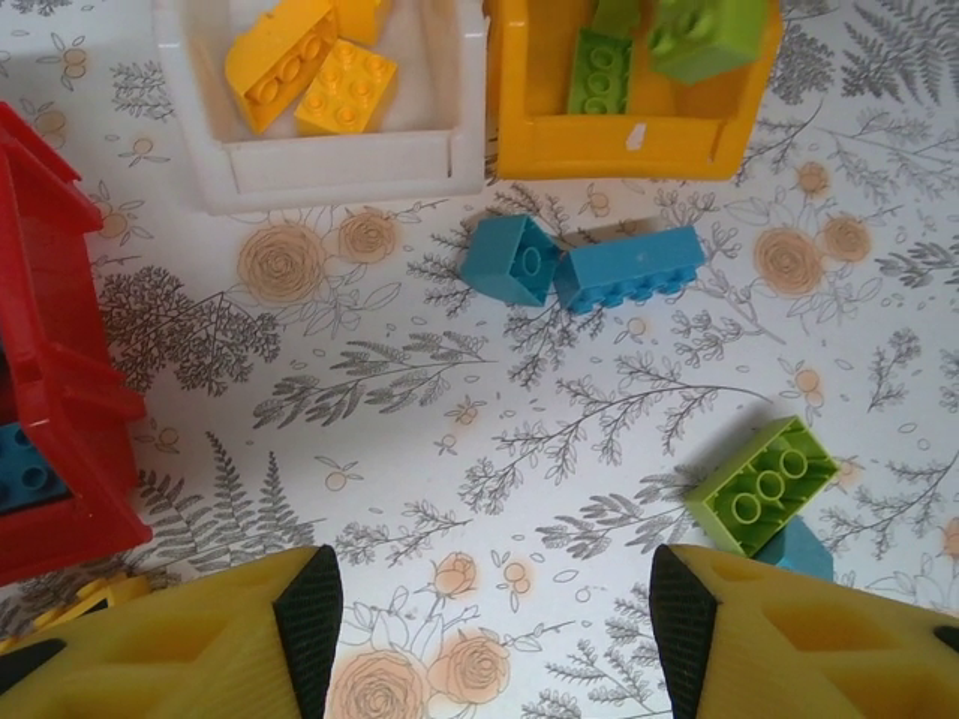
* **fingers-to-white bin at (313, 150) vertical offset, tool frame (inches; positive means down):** -1.8
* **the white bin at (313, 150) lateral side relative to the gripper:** left
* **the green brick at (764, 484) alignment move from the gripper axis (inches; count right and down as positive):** (4.9, 3.7)
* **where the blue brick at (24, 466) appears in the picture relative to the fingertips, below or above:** above
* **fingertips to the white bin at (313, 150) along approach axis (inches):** 7.3
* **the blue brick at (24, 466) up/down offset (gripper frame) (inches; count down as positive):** 2.3
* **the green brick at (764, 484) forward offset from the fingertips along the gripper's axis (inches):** 5.6
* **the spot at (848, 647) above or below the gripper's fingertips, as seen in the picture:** below
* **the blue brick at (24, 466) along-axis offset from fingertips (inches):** 4.2
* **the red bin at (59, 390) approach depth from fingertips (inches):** 3.4
